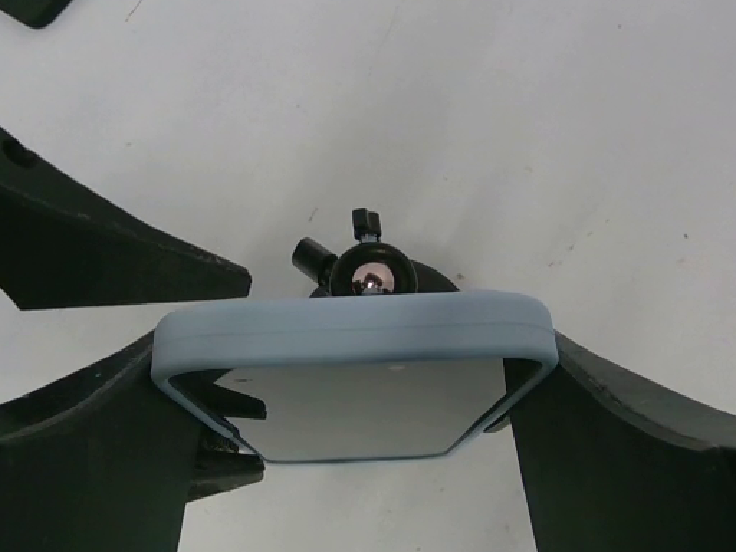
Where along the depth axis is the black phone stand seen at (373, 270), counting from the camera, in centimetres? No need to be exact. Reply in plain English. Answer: The distance from the camera to the black phone stand seen at (373, 270) comes out to 18 cm.
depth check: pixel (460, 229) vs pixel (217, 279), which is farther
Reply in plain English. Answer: Looking at pixel (460, 229) and pixel (217, 279), the one further back is pixel (460, 229).
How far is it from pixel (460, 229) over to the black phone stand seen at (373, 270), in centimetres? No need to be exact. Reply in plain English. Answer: Pixel (460, 229) and the black phone stand seen at (373, 270) are 20 cm apart.
